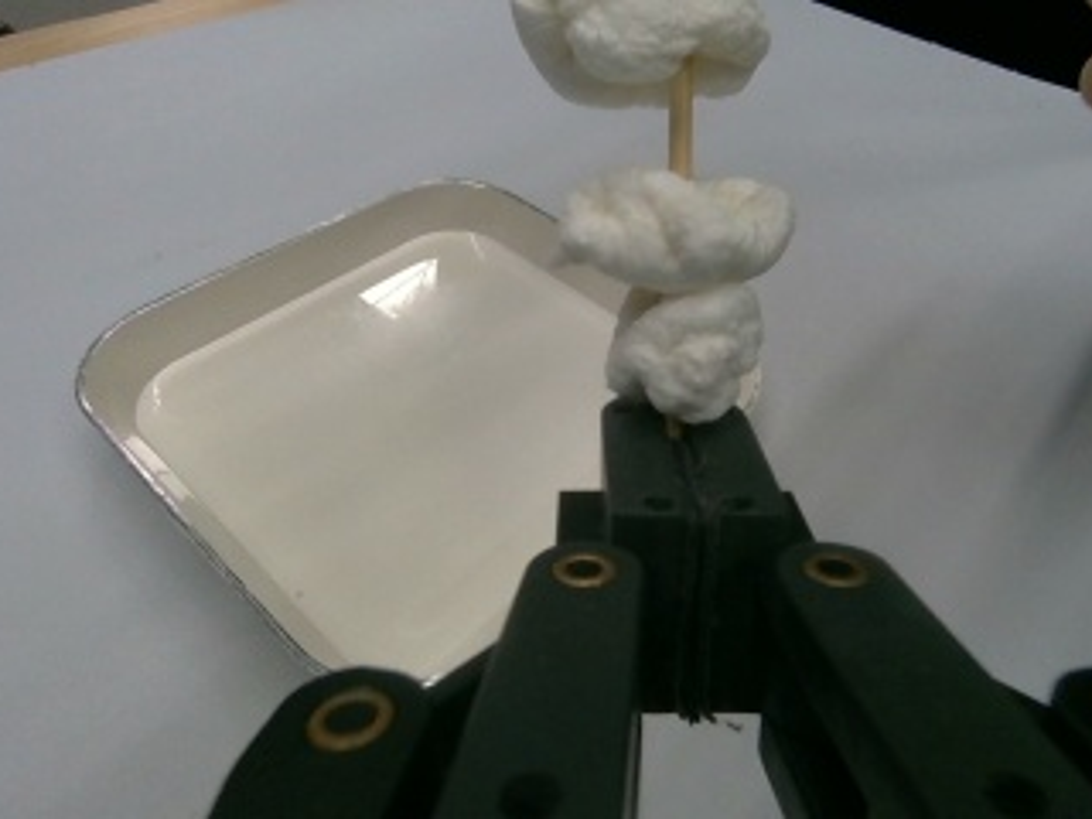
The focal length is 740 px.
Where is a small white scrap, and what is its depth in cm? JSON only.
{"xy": [609, 46], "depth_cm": 9.5}
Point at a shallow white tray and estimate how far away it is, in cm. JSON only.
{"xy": [353, 397], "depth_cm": 22.1}
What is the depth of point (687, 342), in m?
0.095
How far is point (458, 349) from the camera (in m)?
0.238
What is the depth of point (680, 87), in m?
0.100
